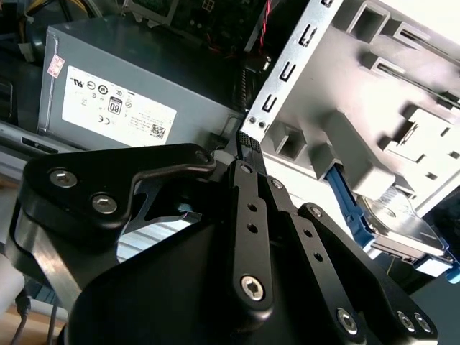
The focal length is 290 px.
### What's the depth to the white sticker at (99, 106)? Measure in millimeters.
205 millimeters

